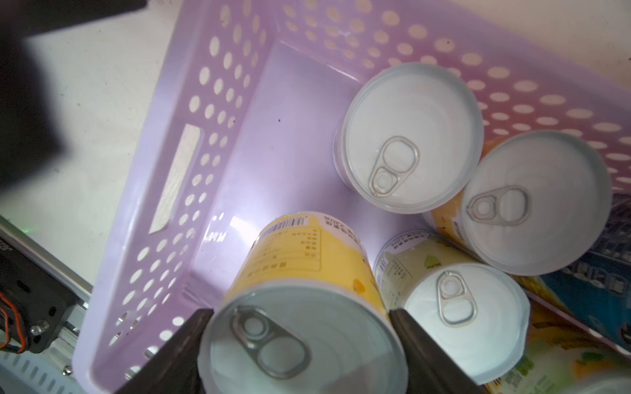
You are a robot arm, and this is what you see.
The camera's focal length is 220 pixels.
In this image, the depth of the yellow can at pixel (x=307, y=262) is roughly 3 inches.
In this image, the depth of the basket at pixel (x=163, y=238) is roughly 6 inches.
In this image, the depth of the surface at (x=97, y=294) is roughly 5 inches.
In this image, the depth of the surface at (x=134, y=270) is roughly 5 inches.
